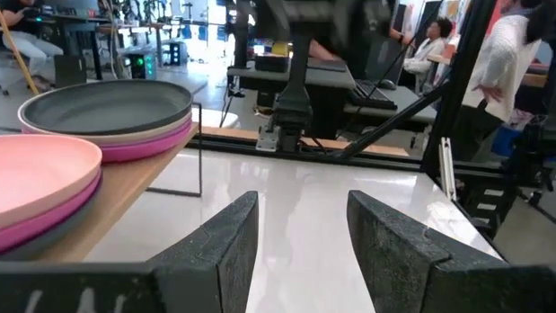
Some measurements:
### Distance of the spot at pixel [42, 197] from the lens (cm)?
17.4 cm

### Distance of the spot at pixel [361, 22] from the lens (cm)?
30.0 cm

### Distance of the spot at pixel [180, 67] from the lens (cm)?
451.1 cm

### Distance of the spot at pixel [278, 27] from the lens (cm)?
31.7 cm

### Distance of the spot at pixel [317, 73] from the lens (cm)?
111.6 cm

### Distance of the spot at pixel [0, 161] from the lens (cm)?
22.1 cm

